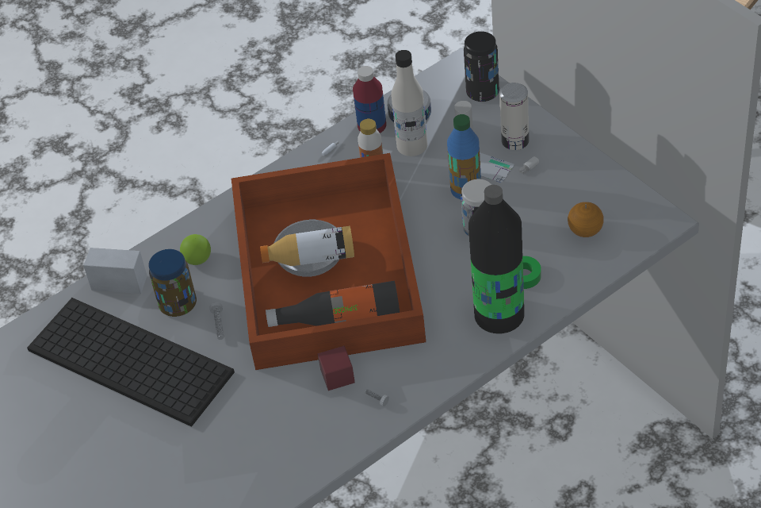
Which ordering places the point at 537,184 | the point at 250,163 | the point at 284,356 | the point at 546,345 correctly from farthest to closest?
1. the point at 250,163
2. the point at 546,345
3. the point at 537,184
4. the point at 284,356

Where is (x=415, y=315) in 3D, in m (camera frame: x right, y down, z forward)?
(0.060, 0.105, 2.815)

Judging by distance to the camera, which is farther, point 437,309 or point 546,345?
point 546,345

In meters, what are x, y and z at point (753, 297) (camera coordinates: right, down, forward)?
(0.868, 0.101, 3.843)

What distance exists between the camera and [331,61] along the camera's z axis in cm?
451.8

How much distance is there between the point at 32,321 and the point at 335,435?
624 mm

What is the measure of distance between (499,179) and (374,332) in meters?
0.459

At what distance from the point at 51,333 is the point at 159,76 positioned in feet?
5.650

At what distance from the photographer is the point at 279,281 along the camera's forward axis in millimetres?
2989

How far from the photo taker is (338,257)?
2.933 meters

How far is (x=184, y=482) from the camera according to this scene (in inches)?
106.94

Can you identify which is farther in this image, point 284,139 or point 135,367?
point 284,139

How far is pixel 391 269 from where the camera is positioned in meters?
2.985

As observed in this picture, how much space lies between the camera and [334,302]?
9.410 feet

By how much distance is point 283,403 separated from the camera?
9.211 ft

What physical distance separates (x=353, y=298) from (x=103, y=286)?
1.557 ft

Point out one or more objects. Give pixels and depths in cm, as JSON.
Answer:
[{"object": "plug", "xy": [529, 165], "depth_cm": 311.5}]

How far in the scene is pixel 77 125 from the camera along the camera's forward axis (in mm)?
4434
